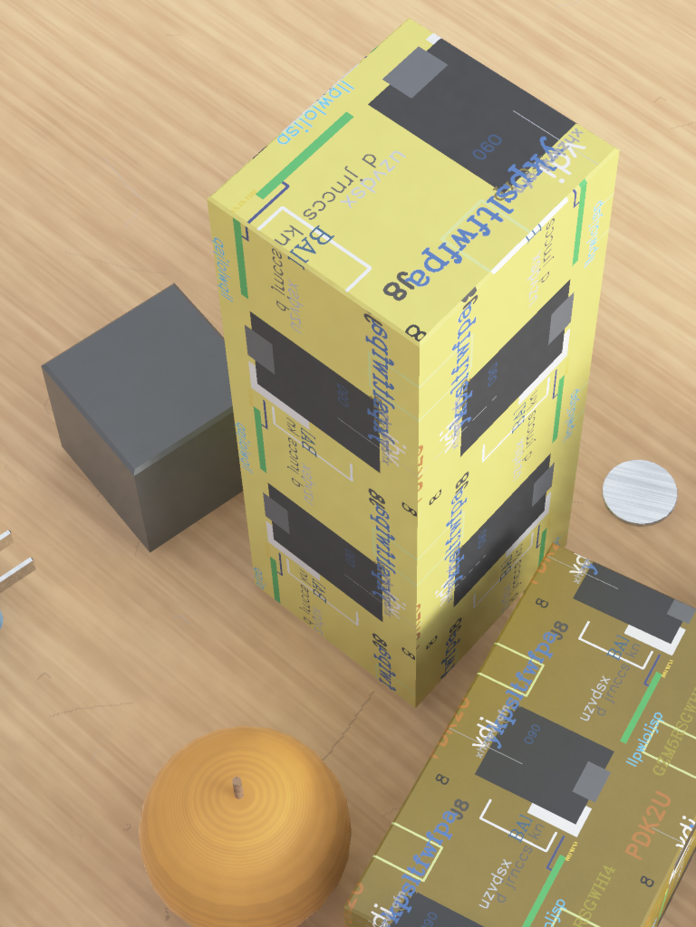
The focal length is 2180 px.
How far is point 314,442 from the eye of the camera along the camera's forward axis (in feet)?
1.933

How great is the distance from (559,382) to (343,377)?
0.083 metres

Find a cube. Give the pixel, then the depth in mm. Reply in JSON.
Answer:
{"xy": [150, 415], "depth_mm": 678}

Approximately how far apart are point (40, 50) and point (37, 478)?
18.8 cm

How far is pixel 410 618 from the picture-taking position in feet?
2.069

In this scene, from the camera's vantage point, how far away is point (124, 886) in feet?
2.144

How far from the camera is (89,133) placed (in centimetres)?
80.2

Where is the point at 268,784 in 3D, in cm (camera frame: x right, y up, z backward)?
(-2.2, -9.0, -61.0)

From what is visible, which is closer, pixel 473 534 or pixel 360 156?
pixel 360 156

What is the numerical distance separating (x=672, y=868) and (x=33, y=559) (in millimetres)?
229

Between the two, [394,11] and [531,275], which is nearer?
[531,275]

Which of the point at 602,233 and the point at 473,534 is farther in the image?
the point at 473,534

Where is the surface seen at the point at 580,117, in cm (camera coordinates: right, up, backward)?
(8.5, 12.7, -80.1)

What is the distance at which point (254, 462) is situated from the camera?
630 mm

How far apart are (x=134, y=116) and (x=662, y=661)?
1.025 ft

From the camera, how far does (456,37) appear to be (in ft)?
2.698

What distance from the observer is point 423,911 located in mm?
582

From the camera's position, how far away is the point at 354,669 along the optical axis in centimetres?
68.9
